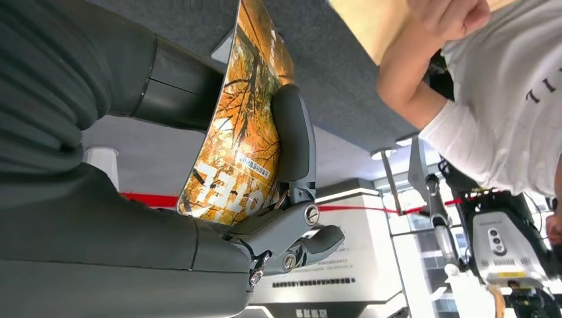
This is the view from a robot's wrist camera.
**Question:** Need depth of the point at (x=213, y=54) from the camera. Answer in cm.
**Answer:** Roughly 184.3 cm from the viewpoint.

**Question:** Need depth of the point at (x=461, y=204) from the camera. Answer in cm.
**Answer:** Roughly 167.7 cm from the viewpoint.

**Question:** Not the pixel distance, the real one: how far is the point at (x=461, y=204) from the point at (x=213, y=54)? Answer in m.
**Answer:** It comes to 1.786 m.

